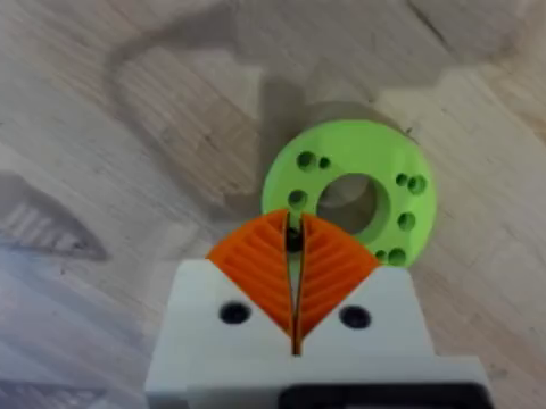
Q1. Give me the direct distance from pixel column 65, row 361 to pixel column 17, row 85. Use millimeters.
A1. 173 millimetres

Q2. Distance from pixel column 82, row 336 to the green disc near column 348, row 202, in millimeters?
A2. 185 millimetres

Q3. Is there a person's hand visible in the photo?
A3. No, there isn't.

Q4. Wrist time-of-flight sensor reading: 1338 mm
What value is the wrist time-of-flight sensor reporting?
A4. The wrist time-of-flight sensor is reporting 1338 mm.

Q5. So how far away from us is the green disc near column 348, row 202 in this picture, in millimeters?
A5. 233 millimetres

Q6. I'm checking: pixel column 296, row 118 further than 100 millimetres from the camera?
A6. yes

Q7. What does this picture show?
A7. A gripper with orange ribbed fingertips is positioned over a light green disc with holes in it, on a wooden surface.

